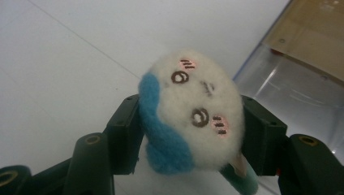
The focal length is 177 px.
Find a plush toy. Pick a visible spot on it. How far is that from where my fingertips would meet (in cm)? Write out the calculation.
Where the fingertips would meet: at (185, 107), depth ≈ 11.2 cm
Plush toy: at (191, 111), depth ≈ 6.4 cm
Forward = object depth − fingertip depth = 6.4 − 11.2 = -4.8 cm
Right of the fingertips ≈ -0.2 cm
Down from the fingertips ≈ -0.1 cm
Straight-line distance = √(forward² + right² + down²) = √((-4.8)² + (-0.2)² + (-0.1)²) = 4.8 cm
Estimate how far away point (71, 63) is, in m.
0.21
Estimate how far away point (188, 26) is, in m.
0.22
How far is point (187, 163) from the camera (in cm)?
6.5
